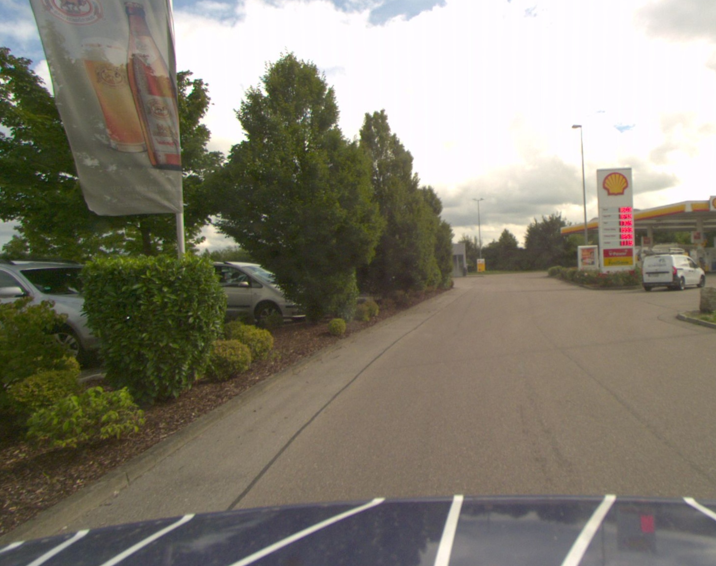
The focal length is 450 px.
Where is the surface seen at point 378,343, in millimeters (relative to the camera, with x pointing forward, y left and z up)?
(10078, -535, -1330)

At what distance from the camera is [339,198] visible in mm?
9224

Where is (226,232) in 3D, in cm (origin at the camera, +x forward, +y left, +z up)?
(933, 236, 96)

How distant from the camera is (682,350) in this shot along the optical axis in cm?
689

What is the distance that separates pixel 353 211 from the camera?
9601 mm

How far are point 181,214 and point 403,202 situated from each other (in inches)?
357

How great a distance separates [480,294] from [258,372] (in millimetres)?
17210

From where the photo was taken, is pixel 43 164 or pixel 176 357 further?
pixel 43 164

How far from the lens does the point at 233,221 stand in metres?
9.33

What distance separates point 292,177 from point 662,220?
42.8 metres

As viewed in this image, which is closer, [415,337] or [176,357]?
[176,357]

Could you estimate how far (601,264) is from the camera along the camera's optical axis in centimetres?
2471

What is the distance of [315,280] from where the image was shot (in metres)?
9.97

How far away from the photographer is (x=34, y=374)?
5.52 m

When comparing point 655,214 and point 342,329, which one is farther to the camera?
point 655,214

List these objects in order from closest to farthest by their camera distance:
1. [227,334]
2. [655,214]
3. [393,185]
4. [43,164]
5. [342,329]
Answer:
[227,334] < [342,329] < [43,164] < [393,185] < [655,214]

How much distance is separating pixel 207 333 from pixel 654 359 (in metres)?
6.47

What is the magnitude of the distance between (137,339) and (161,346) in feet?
0.71

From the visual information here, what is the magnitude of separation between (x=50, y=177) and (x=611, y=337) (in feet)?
38.9

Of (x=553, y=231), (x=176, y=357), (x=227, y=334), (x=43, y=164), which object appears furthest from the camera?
(x=553, y=231)

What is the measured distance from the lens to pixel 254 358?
7361mm

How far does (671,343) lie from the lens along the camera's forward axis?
760 centimetres

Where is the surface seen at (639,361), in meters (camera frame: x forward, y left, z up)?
(6.40, -4.48, -1.28)
